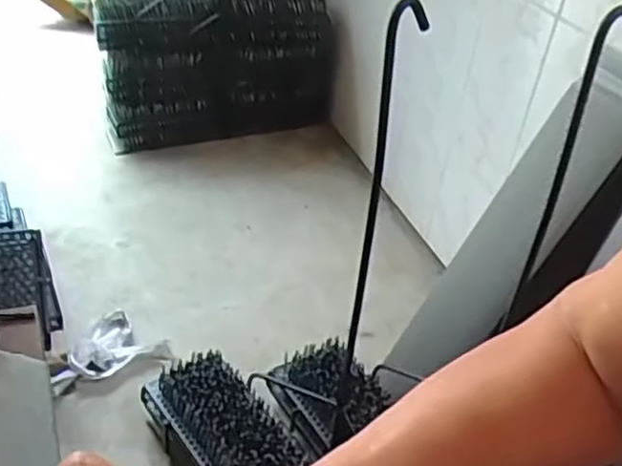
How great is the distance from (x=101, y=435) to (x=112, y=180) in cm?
71.1

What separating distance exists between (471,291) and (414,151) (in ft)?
1.24

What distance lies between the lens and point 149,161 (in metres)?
1.77

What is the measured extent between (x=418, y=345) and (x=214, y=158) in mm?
882

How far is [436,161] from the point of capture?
1.45m

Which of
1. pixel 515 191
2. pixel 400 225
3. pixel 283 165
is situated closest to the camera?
pixel 515 191

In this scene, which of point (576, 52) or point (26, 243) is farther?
point (576, 52)

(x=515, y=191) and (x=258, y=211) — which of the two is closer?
(x=515, y=191)

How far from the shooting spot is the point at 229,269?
1.50 m

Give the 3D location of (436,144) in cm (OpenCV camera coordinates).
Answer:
(25.0, -17.7, 143.0)

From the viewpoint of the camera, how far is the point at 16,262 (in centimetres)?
81.0

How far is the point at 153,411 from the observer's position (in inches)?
43.69

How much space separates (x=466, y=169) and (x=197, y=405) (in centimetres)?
75.4

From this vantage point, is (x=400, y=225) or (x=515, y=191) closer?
(x=515, y=191)

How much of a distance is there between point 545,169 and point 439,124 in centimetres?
34.3

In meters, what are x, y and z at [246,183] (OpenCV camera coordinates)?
(-0.163, -0.125, 1.786)

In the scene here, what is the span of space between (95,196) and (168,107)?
30.4 cm

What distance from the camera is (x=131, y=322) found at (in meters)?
1.31

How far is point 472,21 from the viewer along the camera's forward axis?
1.28 metres

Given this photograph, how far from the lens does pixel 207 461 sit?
1.00m

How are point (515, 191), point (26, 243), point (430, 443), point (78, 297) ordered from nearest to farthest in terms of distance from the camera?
1. point (430, 443)
2. point (26, 243)
3. point (515, 191)
4. point (78, 297)

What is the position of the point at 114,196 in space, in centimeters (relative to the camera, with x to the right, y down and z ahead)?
(-45.8, -8.6, 162.3)

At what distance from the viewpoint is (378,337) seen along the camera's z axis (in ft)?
4.47
